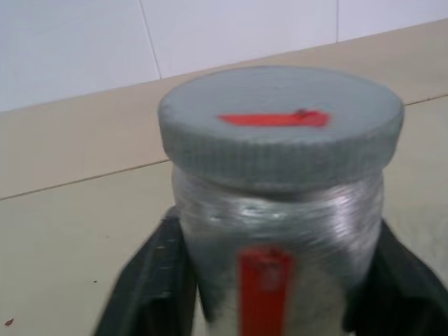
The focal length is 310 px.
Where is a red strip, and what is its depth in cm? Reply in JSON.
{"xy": [302, 117], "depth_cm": 5.6}
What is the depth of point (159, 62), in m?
0.57
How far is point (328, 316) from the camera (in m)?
0.07
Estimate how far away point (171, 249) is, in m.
0.07
